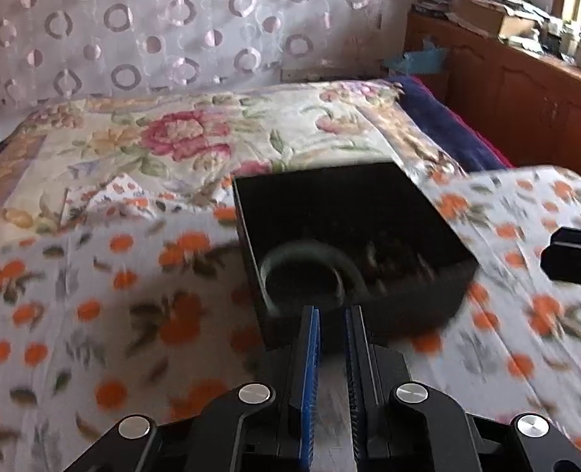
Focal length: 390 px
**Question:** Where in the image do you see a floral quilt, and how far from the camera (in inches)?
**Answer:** [181, 132], 42 inches

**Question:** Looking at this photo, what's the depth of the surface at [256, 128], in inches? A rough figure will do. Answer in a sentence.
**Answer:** From where the picture was taken, the surface at [256, 128] is about 42 inches away.

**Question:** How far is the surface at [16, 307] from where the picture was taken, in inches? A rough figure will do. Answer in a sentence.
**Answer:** From the viewpoint of this photo, the surface at [16, 307] is 10 inches away.

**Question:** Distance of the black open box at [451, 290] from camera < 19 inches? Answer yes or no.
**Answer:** yes

